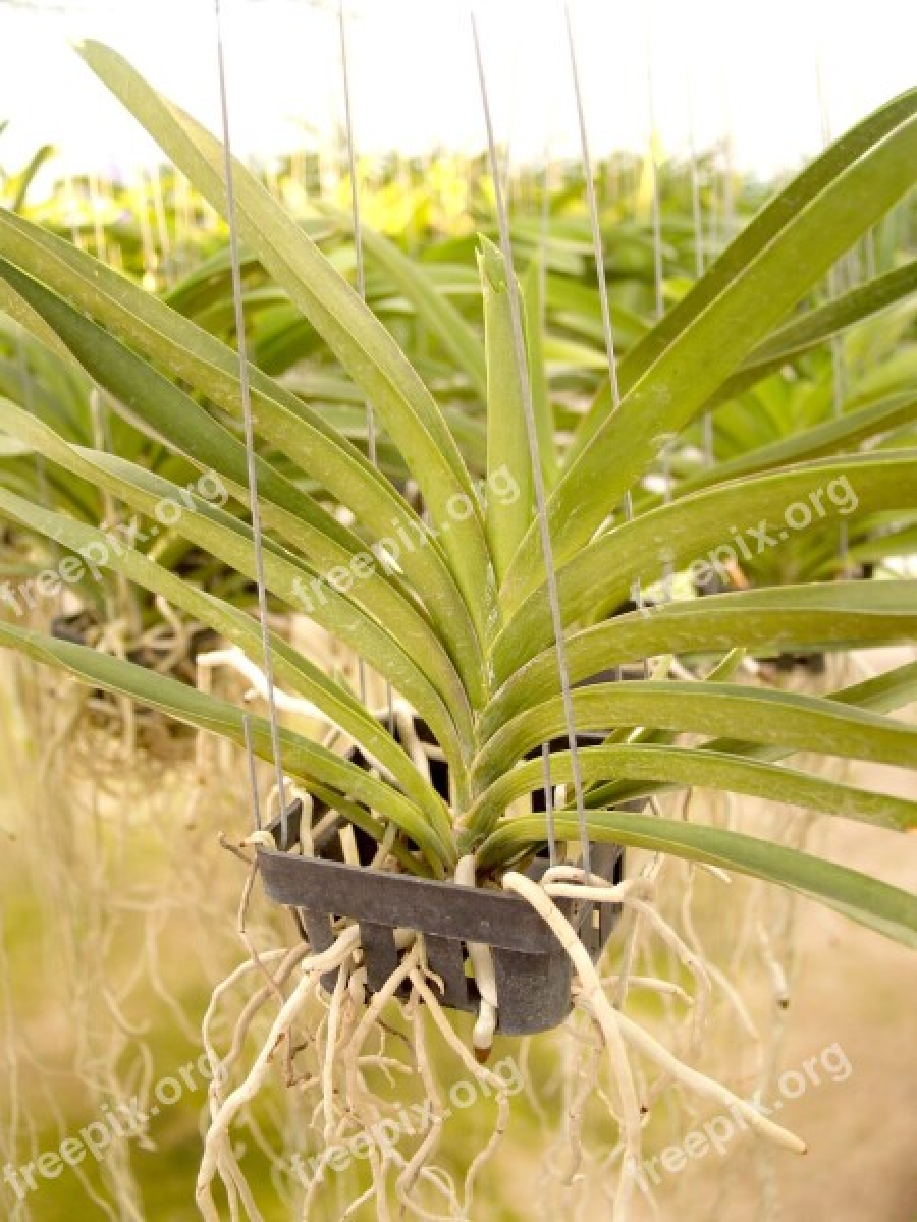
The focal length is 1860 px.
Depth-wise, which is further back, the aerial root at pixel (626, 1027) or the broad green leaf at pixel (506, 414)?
The broad green leaf is farther.

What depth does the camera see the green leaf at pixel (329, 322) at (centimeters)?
The depth is 56.5 centimeters.

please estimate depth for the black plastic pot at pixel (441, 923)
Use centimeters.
About 51.6 centimeters from the camera.

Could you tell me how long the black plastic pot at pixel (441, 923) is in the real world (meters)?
0.097 meters, roughly.

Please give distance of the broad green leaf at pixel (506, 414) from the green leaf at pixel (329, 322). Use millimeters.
Roughly 65 millimeters in a straight line.

